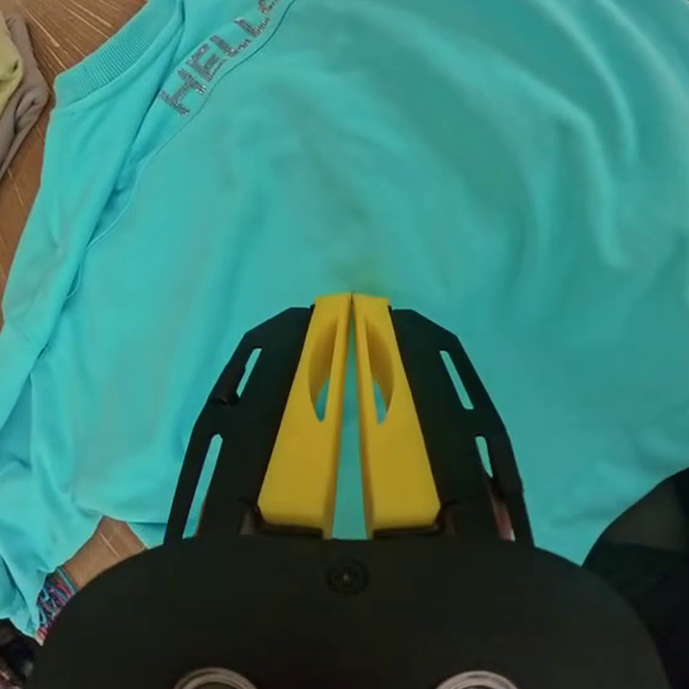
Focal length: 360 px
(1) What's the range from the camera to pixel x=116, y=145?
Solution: 17.5cm
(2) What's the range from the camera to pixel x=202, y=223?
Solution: 17.8cm
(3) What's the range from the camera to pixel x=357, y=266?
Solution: 17.5cm
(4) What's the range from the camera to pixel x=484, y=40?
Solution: 14.1cm
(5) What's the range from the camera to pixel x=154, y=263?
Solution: 18.9cm
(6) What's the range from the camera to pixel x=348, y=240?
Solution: 17.4cm
